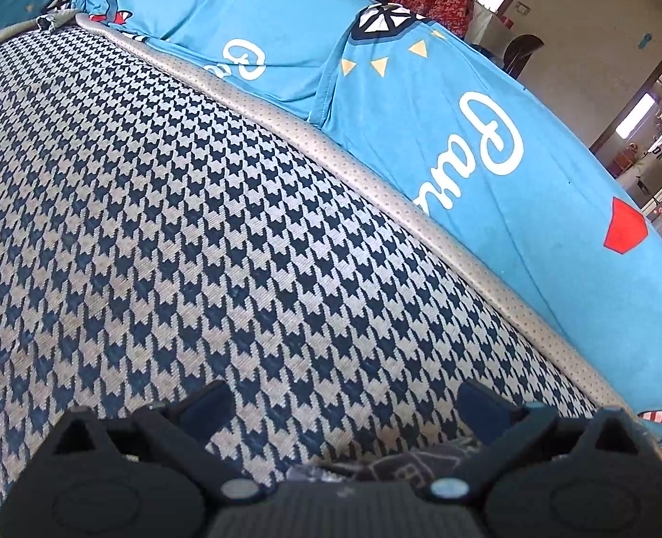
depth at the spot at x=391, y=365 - 9 in
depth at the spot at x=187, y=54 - 15 in
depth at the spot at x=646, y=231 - 10 in
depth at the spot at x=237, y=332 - 9 in
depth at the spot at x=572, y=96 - 113 in
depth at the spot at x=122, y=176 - 10 in
